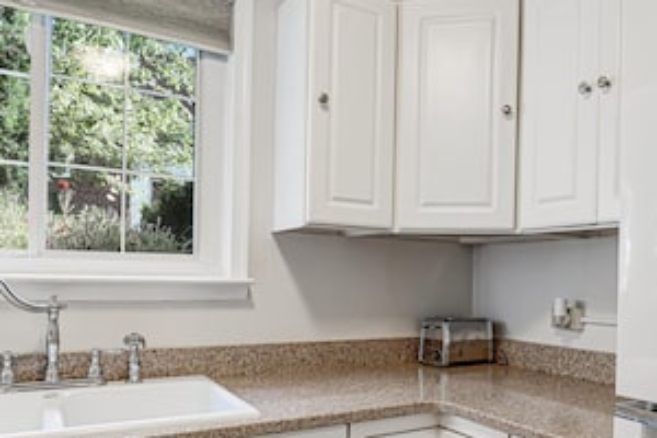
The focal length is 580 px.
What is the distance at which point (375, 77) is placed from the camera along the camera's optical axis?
1.91 metres

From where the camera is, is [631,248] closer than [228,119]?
Yes

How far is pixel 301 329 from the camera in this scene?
204 centimetres

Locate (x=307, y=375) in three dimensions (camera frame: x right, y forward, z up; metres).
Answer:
(-0.06, 1.90, -0.53)

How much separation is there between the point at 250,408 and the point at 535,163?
1.06 m

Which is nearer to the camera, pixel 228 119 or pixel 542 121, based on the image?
pixel 542 121

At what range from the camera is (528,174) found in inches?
67.0

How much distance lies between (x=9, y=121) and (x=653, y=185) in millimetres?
1737

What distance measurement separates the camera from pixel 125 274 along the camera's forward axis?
1883mm

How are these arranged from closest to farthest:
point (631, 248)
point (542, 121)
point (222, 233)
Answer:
1. point (631, 248)
2. point (542, 121)
3. point (222, 233)

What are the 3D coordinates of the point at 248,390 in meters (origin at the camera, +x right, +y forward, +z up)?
(-0.22, 1.65, -0.50)

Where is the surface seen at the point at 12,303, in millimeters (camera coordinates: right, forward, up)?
(-802, 1639, -235)

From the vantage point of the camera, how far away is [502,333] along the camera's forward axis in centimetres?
216

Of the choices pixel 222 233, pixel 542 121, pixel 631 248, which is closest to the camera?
pixel 631 248

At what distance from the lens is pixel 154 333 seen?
1840 mm

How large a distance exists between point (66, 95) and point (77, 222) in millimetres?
381

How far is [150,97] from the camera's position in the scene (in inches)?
80.8

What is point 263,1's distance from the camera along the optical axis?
6.88 feet

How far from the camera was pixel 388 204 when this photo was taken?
1883 mm

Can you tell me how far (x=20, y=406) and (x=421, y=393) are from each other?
3.43 ft

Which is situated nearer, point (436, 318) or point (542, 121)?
point (542, 121)

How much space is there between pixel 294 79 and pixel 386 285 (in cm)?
80

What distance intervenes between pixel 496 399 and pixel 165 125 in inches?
54.1
